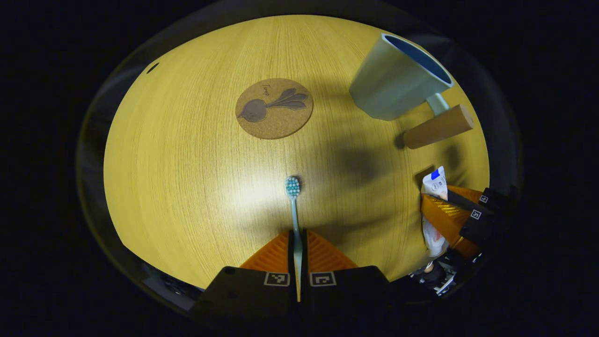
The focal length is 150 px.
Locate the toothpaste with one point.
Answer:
(434, 187)

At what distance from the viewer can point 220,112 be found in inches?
5.45

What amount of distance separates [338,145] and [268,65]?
5.85 inches

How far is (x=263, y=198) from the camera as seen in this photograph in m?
0.136

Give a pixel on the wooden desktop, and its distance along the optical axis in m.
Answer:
(187, 178), 0.133 m

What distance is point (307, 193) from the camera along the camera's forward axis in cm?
13.8

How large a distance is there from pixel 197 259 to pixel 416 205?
0.296 m

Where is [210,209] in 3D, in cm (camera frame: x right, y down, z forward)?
(-9.5, 4.6, 13.2)

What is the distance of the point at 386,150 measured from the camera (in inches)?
5.67

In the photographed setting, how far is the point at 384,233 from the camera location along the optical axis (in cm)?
13.9

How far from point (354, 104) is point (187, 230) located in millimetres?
258

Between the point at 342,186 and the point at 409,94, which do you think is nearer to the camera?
the point at 409,94

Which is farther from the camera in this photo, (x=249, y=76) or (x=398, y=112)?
(x=249, y=76)

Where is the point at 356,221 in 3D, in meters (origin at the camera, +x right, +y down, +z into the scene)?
(0.057, 0.058, 0.139)

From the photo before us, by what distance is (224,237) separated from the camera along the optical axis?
132mm

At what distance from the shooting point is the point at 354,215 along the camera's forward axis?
13.9cm

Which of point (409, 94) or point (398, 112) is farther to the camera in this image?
point (398, 112)

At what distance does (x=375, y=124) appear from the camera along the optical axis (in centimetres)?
14.6

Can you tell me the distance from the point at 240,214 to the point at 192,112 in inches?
6.00

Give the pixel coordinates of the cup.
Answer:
(398, 79)

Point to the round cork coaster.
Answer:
[274,107]

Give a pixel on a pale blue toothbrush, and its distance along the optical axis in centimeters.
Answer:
(294,206), 13.4 centimeters
